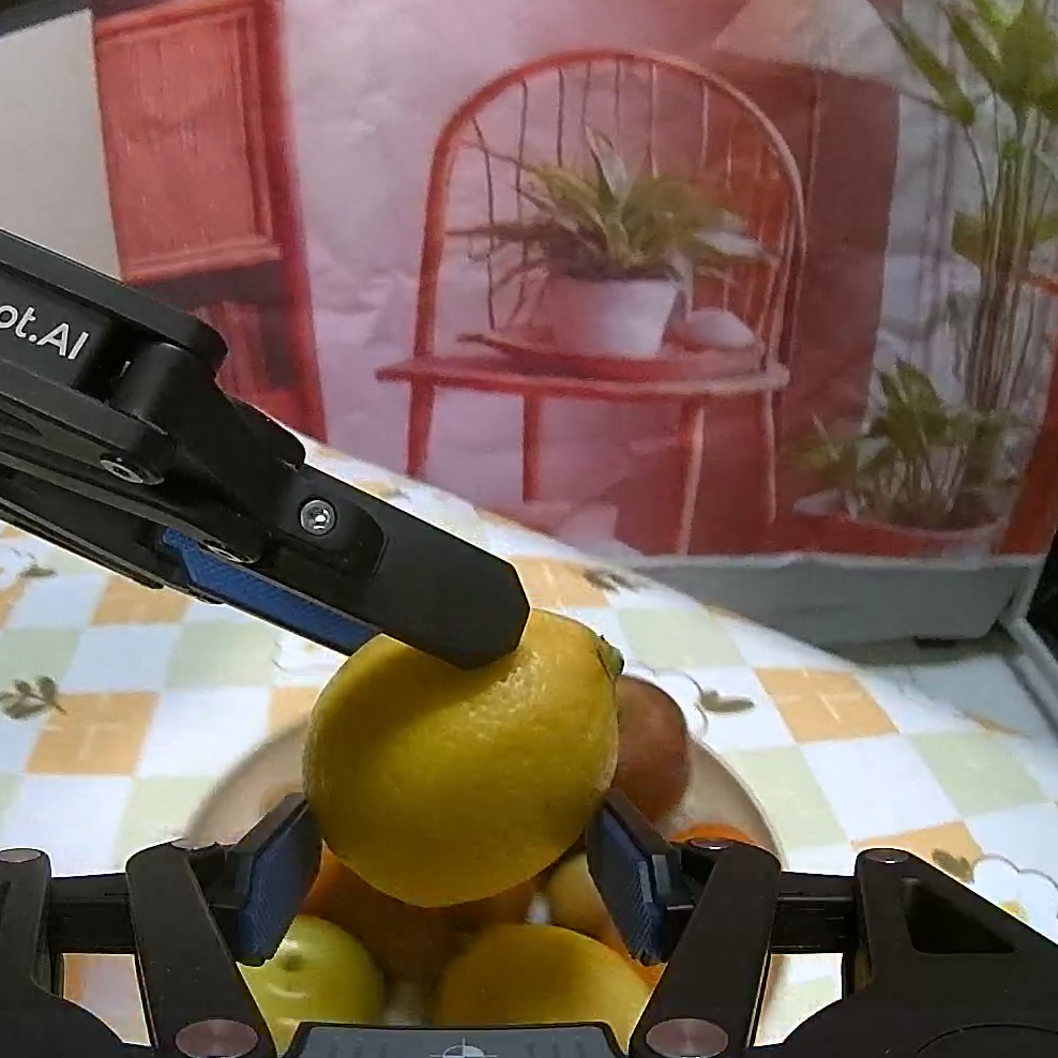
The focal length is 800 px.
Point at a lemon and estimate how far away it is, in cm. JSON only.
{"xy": [451, 785], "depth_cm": 11.8}
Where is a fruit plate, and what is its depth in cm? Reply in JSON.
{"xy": [731, 804], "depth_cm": 25.3}
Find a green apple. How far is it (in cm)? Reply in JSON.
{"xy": [320, 978], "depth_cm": 18.6}
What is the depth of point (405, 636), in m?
0.125
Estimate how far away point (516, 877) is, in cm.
12.7
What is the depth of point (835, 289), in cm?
76.9
